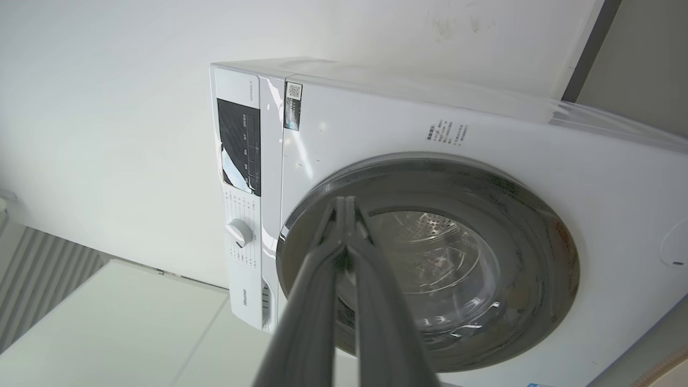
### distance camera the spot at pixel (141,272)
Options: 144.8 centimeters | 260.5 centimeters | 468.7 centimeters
144.8 centimeters

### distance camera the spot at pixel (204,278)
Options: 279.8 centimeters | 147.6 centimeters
147.6 centimeters

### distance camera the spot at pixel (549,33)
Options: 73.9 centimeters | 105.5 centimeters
73.9 centimeters

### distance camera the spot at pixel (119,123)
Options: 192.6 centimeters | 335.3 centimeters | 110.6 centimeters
110.6 centimeters

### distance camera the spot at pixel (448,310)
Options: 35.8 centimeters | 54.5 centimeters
54.5 centimeters

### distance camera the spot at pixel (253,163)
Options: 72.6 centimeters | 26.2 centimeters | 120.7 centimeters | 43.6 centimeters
43.6 centimeters

